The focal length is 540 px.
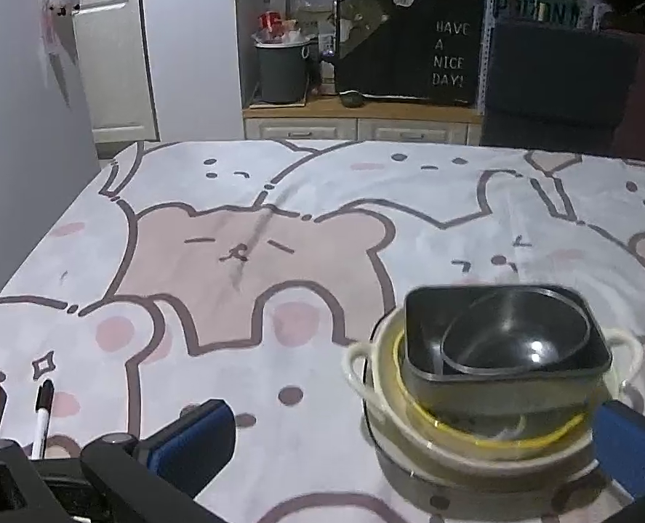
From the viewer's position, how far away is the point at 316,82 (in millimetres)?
2469

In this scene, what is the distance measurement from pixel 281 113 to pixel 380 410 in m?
2.185

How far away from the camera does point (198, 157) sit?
2.709 ft

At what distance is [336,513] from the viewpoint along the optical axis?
35.3 cm

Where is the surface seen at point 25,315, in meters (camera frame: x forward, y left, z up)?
(0.535, 0.332, -0.055)

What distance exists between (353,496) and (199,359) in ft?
0.637

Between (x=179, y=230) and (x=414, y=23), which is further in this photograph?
(x=414, y=23)

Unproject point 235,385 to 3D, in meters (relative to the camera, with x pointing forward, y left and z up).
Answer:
(0.454, 0.076, -0.105)

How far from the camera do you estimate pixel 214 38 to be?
7.236 ft

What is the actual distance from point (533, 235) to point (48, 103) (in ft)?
3.451

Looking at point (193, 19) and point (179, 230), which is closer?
point (179, 230)

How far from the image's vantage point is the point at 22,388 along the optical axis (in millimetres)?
453

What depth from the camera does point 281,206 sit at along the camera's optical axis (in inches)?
27.16

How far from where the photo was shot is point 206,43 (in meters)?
2.221

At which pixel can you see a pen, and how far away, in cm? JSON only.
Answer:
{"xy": [43, 414], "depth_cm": 42.2}

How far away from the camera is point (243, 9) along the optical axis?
2.192 meters

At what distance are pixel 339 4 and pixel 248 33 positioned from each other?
0.434 m

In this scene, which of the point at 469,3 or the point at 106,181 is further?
the point at 469,3

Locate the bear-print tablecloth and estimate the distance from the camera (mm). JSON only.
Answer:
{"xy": [270, 258], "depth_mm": 601}
